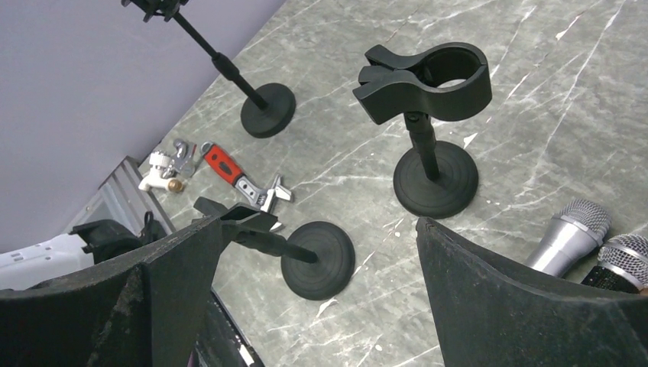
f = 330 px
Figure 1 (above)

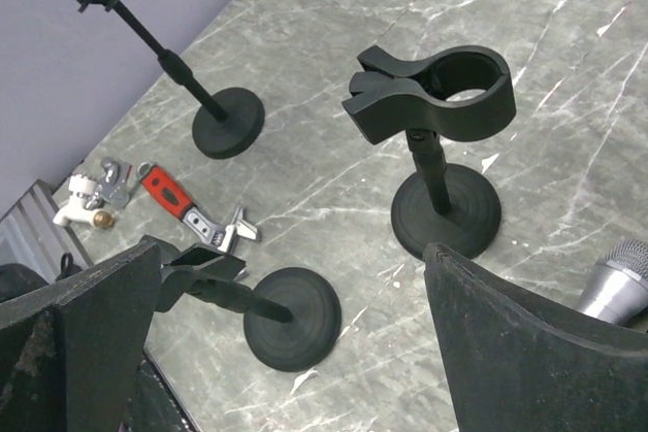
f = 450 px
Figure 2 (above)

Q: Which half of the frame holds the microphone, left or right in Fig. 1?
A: Right
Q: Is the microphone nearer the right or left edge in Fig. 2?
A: Right
